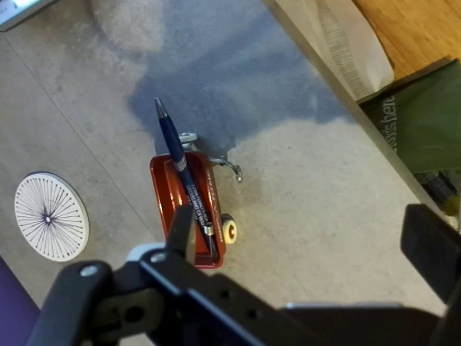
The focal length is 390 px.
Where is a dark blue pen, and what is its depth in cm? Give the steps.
Position in the image: (172, 138)
Endpoints: (156, 97), (216, 256)
Apparent size = √((216 − 156)² + (256 − 97)²) = 170 px
Real size ≈ 13.9 cm
Depth = focal length × real size / apparent size = 390 × 13.9 / 170 = 31.9 cm
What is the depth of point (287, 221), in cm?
33.0
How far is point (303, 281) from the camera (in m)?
0.338
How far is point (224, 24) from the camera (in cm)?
31.0
